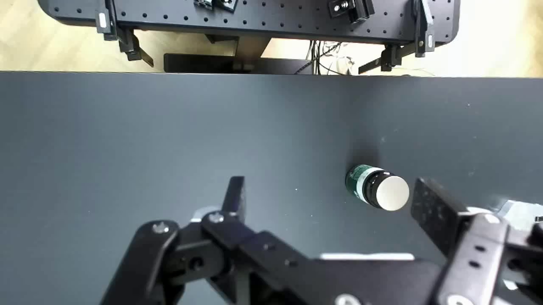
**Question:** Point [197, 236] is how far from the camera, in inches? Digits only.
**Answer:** 4.4

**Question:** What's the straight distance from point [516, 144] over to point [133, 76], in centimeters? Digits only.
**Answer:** 75.2

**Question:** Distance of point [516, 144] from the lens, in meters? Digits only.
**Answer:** 0.644

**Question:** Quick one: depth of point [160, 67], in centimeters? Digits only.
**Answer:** 136.0

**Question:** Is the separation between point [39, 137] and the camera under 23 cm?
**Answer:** no

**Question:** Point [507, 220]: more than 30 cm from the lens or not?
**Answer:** yes

